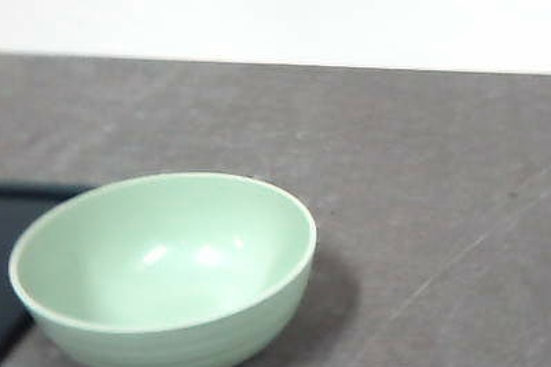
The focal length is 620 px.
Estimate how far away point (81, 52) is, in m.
0.718
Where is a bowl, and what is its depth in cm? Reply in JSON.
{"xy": [165, 274], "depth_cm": 35.9}
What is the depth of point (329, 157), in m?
0.501
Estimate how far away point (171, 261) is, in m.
0.360
